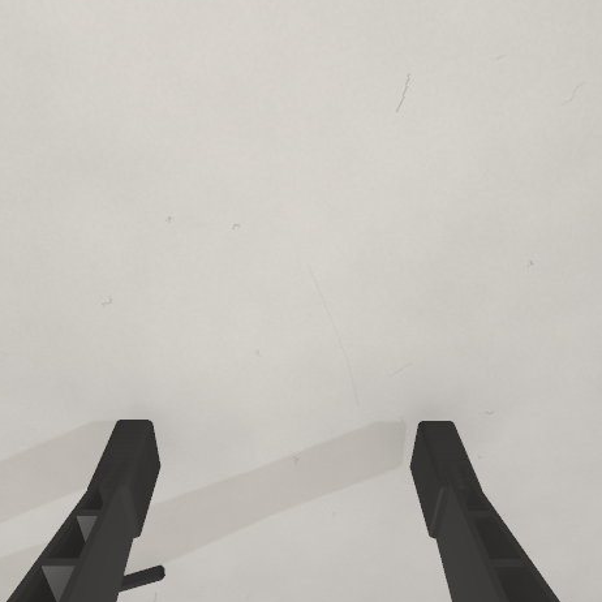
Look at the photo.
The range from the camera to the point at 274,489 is 14.2 cm.
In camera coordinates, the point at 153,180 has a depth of 9.7 cm.
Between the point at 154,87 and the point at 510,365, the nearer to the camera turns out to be the point at 154,87.
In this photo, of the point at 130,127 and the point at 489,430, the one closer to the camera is the point at 130,127.
